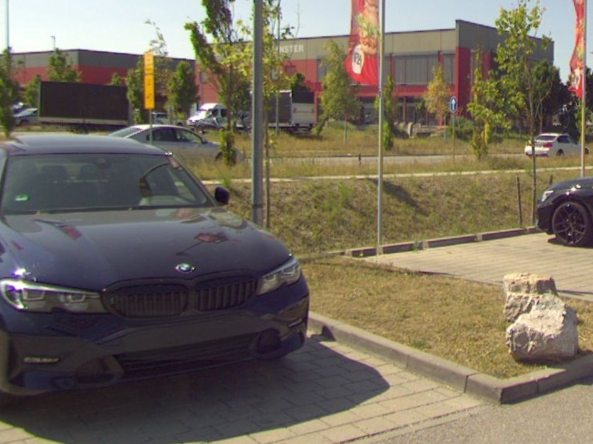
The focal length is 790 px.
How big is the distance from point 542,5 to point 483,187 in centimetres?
567

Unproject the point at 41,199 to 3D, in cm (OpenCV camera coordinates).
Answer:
(-186, -18, 654)

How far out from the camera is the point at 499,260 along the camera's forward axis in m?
9.38

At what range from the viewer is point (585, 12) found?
20.7 meters

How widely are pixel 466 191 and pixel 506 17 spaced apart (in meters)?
5.40

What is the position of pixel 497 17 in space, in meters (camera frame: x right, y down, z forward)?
(4.62, -4.55, 17.53)

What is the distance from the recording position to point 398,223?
18.9 meters

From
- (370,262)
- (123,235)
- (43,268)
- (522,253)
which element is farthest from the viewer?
(522,253)

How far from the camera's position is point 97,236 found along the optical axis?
4.81 m

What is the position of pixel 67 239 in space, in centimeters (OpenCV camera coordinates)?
(-126, 8, 491)

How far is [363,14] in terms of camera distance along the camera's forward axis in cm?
1607

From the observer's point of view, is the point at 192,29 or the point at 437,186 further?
the point at 192,29

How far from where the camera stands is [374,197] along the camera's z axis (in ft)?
64.6

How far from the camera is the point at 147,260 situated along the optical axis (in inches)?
183

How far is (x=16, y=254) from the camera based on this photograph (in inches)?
185

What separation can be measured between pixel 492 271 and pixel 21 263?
5.41 m

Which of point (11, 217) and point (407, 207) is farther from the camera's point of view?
point (407, 207)

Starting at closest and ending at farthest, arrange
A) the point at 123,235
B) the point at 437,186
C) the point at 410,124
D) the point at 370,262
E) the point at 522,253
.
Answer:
the point at 123,235 → the point at 370,262 → the point at 522,253 → the point at 437,186 → the point at 410,124

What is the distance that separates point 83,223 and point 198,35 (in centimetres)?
1893

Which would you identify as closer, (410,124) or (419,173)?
(419,173)

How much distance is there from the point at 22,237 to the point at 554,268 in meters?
5.78

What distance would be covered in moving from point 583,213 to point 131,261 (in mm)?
7535

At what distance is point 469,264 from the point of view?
9.15 m
